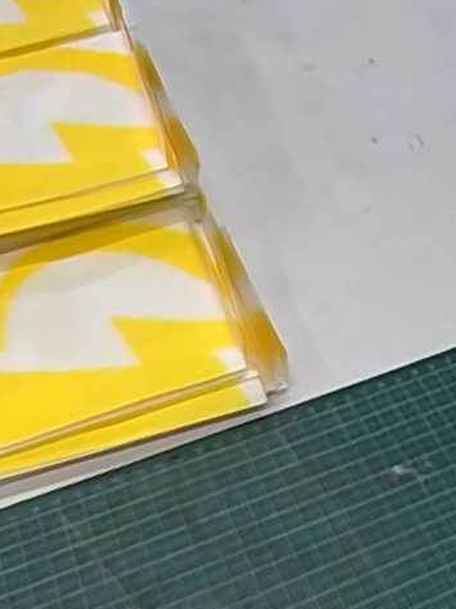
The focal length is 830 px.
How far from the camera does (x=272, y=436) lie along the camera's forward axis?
41.6 centimetres

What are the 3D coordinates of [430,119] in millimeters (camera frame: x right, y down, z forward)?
(145, -132, 583)

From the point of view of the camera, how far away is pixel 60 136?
466mm

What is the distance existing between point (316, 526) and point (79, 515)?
10.7 cm

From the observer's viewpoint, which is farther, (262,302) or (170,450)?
(262,302)

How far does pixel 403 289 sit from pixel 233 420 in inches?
5.19

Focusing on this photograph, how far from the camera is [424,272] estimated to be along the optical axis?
1.591 ft

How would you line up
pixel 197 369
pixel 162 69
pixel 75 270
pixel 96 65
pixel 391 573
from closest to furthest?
1. pixel 391 573
2. pixel 197 369
3. pixel 75 270
4. pixel 96 65
5. pixel 162 69

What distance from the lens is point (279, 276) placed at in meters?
0.48

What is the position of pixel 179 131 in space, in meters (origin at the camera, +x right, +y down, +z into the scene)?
(-0.027, -0.098, 0.463)

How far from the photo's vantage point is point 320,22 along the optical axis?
66.3cm

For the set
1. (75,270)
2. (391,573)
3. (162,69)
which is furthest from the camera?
(162,69)

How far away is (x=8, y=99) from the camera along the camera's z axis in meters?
0.48

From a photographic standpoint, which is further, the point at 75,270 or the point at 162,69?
the point at 162,69

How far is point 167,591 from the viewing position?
36.7 cm

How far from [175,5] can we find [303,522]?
1.471ft

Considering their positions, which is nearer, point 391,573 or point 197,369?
point 391,573

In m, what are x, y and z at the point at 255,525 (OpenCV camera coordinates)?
(0.013, 0.098, 0.385)

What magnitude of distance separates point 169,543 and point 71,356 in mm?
102

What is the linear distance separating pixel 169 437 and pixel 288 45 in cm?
36.3

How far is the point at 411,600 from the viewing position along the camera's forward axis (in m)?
0.36

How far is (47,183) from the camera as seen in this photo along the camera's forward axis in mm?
447

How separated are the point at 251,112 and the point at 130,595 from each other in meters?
0.34
